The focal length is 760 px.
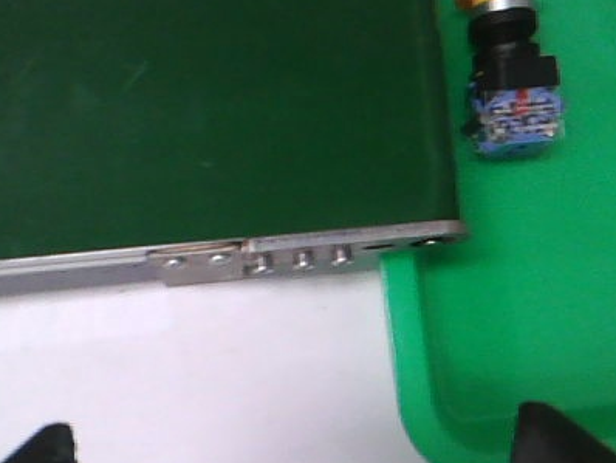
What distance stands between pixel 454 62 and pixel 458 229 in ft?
0.377

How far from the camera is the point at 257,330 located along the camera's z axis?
32.5cm

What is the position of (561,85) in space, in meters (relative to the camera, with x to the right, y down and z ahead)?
(0.118, -0.067, 0.364)

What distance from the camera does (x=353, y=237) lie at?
0.879 ft

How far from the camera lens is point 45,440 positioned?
10.2cm

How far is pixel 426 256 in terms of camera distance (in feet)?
1.111

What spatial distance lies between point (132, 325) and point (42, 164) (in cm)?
8.7

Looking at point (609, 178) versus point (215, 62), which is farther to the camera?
point (609, 178)

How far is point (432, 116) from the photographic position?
0.925 ft

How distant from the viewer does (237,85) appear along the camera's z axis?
0.909 ft

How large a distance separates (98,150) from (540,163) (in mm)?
200

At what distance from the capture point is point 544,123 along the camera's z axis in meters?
0.325

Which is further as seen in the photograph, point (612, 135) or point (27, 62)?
point (612, 135)

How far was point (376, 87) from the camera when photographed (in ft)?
0.925

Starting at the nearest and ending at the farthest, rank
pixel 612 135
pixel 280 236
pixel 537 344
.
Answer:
1. pixel 280 236
2. pixel 537 344
3. pixel 612 135

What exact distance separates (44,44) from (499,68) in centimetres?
18.3

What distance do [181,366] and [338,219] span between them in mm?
101

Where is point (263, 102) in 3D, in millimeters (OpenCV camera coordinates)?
(-16, -46, 276)

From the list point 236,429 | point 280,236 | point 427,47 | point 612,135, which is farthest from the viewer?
point 612,135

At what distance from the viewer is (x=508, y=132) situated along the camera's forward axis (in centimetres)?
32.4

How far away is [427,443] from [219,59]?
0.165 metres

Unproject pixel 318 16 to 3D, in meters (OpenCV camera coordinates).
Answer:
(0.004, -0.079, 0.286)

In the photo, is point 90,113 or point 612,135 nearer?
point 90,113
